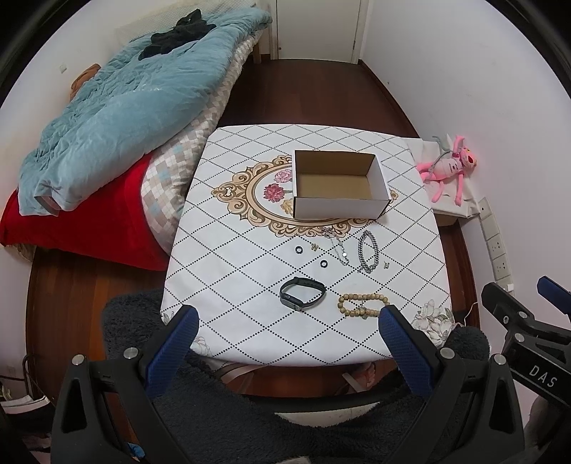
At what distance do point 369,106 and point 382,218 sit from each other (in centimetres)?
140.6

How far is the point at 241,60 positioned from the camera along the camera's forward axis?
0.868m

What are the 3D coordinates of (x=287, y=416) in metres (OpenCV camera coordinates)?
(0.000, 0.297, 0.288)

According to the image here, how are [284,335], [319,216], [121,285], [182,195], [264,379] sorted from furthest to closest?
[121,285] → [264,379] → [182,195] → [319,216] → [284,335]

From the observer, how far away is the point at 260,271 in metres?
0.386

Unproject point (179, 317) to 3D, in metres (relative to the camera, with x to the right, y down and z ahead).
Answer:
(-0.050, 0.035, 0.088)

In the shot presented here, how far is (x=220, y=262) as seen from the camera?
1.282ft

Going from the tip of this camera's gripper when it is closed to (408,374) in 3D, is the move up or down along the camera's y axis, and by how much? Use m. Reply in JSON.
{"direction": "down", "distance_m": 0.021}

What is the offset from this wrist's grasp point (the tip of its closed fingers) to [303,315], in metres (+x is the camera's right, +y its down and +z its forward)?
(0.028, 0.088, 0.225)

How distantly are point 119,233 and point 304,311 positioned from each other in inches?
20.80

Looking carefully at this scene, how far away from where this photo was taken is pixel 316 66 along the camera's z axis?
1648mm

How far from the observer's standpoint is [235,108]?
1.294 metres

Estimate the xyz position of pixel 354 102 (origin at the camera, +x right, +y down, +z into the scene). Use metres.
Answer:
(0.506, -1.063, 1.358)

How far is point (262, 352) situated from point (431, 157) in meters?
1.074

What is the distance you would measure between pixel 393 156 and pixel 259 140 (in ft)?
1.176

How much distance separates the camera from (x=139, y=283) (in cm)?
79.7

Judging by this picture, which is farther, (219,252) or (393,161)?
(393,161)

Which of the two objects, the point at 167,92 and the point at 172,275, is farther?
the point at 167,92

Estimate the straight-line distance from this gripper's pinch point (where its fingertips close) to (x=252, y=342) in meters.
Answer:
0.251

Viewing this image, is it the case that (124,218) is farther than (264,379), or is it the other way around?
(264,379)

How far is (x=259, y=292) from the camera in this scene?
1.217ft

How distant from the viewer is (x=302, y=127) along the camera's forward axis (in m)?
0.543

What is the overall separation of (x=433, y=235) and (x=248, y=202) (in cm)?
41.3

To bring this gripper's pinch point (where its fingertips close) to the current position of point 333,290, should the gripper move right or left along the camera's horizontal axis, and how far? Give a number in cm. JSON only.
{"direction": "right", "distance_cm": 8.2}

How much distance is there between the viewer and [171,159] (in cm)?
47.0

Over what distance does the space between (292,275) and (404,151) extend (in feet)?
1.545

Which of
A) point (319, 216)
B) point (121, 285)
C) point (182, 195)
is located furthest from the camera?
point (121, 285)
